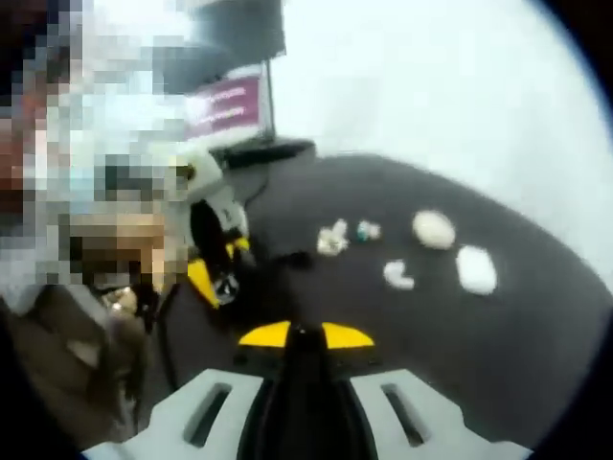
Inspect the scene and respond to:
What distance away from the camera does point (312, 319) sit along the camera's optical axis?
0.148 m

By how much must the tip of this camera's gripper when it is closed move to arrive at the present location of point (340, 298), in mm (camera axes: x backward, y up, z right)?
(-37, -2, 17)

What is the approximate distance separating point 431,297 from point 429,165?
57.2 cm

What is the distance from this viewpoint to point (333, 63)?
780mm

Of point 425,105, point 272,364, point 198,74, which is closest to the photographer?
point 272,364

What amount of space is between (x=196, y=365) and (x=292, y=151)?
1.378 metres

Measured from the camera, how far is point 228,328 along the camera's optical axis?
0.141 metres

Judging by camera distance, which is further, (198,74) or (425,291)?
(198,74)

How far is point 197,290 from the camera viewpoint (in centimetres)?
17.7

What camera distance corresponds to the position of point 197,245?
0.601 feet

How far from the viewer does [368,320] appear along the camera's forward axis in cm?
14.2

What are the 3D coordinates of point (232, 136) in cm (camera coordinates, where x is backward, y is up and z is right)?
(-64.0, 33.9, -26.8)

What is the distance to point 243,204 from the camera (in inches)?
14.33

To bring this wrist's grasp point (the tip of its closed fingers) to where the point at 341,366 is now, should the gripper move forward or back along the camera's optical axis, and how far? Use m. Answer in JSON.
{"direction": "back", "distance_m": 0.063}

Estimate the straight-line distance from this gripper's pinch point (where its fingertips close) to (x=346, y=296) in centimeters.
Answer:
4.5

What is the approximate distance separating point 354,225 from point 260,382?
239 mm

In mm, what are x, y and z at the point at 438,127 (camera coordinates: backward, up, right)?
(-468, 316, 403)

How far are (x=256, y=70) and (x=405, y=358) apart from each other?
86.3 cm

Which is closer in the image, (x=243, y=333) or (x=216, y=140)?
(x=243, y=333)

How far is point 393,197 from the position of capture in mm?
351

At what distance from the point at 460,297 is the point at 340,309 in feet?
0.386

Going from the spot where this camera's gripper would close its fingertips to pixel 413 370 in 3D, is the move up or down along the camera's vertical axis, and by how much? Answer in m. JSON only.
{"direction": "down", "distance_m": 0.039}

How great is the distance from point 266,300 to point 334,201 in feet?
0.737

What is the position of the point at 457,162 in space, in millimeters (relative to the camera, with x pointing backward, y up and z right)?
(-453, 201, 444)

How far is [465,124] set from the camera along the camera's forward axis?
373 millimetres

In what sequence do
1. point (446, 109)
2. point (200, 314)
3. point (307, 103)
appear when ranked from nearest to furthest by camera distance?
point (200, 314) < point (446, 109) < point (307, 103)
